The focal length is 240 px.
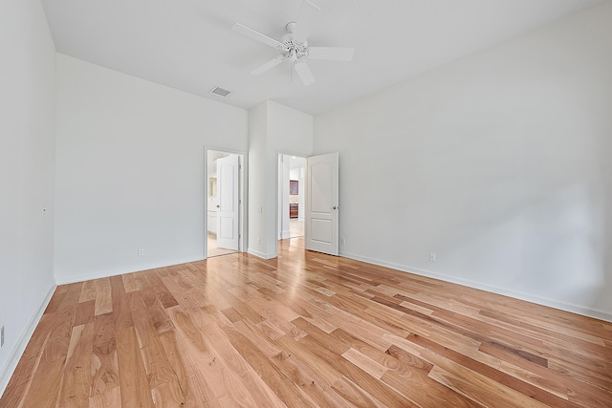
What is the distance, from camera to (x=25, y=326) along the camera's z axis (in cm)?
195

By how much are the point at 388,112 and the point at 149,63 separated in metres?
3.72

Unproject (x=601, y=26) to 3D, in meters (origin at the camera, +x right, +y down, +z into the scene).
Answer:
(2.95, -1.77, 2.36)

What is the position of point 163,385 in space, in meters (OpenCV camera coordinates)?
(-0.90, 1.15, 1.49)

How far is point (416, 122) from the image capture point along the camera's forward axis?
12.2 feet

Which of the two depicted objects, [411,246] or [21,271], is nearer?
[21,271]

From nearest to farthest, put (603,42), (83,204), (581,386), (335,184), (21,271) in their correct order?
1. (581,386)
2. (21,271)
3. (603,42)
4. (83,204)
5. (335,184)

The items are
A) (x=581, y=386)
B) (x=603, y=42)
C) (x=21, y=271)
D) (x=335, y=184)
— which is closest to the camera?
(x=581, y=386)

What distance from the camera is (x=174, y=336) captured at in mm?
2016

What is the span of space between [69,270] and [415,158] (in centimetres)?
523

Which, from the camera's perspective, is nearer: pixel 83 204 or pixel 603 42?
pixel 603 42

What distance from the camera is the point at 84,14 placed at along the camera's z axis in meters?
2.48

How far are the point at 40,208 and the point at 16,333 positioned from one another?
1.30 meters

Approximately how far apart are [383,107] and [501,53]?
161cm

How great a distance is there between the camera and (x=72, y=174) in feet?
10.6

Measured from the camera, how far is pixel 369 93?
4289 mm

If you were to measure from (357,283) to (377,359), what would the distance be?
157 centimetres

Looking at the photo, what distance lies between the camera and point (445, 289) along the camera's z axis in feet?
10.2

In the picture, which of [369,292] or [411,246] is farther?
[411,246]

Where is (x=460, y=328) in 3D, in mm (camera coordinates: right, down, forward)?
(1435, 1155, 2197)

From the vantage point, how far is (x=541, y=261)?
2.68m

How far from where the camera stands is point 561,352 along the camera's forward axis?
1866 mm

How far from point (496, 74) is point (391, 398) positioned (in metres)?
3.71
